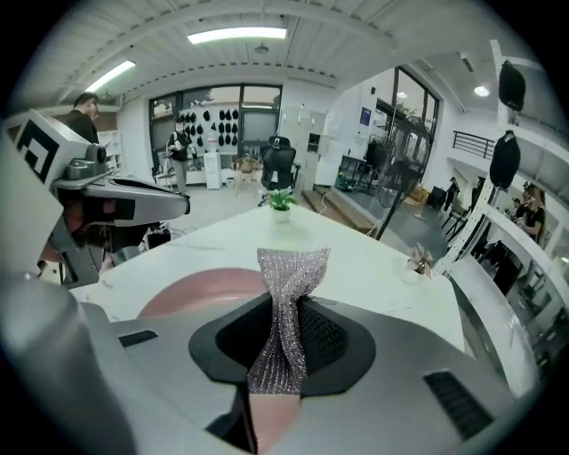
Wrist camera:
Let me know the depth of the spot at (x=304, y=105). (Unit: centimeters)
~217 cm.
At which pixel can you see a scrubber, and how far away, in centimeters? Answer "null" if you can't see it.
(x=286, y=298), 9 cm
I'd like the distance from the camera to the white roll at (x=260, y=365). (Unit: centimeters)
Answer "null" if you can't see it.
null
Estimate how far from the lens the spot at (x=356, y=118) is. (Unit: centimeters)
~242 cm.
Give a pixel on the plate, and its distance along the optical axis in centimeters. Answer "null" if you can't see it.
(x=200, y=288), 18 cm
